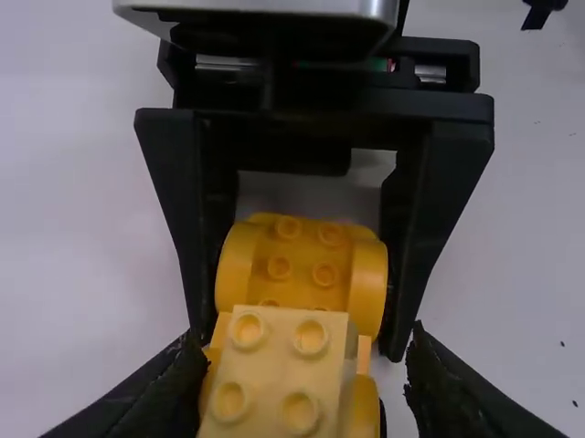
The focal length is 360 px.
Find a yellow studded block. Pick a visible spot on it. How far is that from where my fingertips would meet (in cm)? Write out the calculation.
Where the fingertips would meet: pixel (302, 351), depth ≈ 9.5 cm
Yellow studded block: pixel (281, 260), depth ≈ 11.3 cm
Ahead = object depth - fingertip depth = 11.3 - 9.5 = 1.8 cm
Right of the fingertips ≈ -0.7 cm
Down from the fingertips ≈ -2.2 cm
Distance = sqrt(ahead^2 + right^2 + down^2) = sqrt(1.8^2 + (-0.7)^2 + (-2.2)^2) = 2.9 cm
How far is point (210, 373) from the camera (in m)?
0.088
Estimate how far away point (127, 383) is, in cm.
6.5
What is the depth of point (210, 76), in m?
0.112
